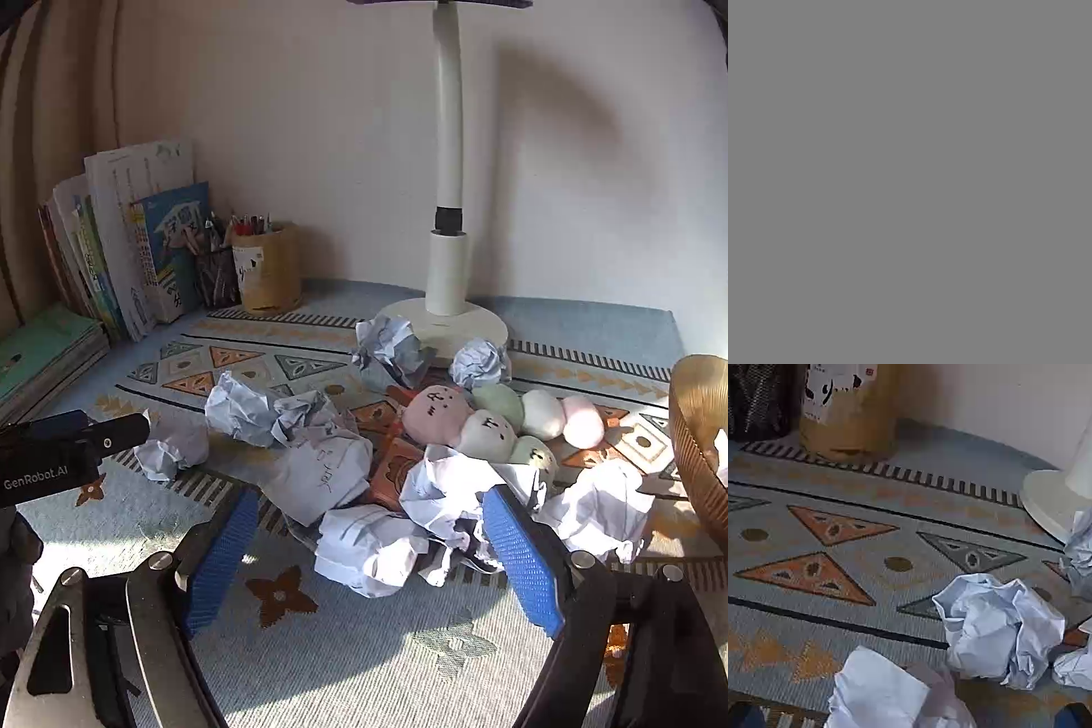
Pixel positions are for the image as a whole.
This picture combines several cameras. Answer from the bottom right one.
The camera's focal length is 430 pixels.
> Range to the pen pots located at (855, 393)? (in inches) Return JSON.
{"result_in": 13.5}
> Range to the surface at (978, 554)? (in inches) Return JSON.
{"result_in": 12.1}
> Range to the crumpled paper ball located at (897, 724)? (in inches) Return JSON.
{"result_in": 5.2}
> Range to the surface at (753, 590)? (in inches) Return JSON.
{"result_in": 9.0}
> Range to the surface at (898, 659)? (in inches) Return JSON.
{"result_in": 8.3}
